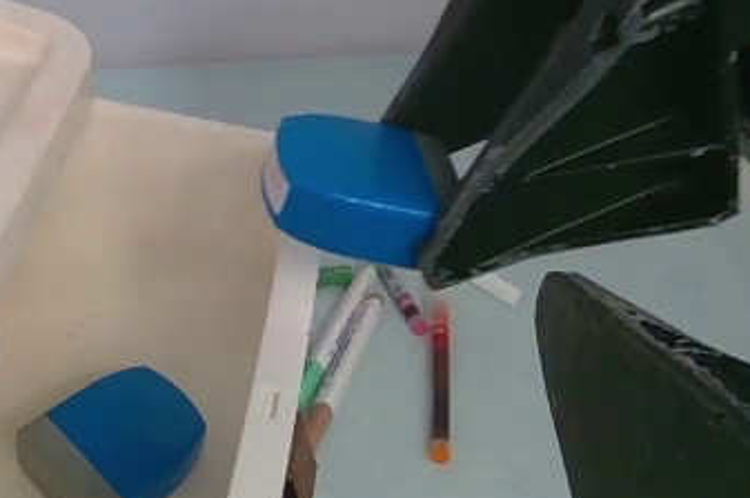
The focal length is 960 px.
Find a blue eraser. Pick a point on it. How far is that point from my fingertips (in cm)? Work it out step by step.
Where the fingertips would meet: at (257, 293), depth ≈ 14.9 cm
Blue eraser: at (107, 452), depth ≈ 30.1 cm
Forward = object depth - fingertip depth = 30.1 - 14.9 = 15.2 cm
Right of the fingertips ≈ -4.9 cm
Down from the fingertips ≈ 6.8 cm
Straight-line distance = √(forward² + right² + down²) = √(15.2² + (-4.9)² + 6.8²) = 17.4 cm
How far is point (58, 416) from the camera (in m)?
0.306
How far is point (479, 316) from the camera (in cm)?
60.4
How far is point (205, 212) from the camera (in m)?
0.380
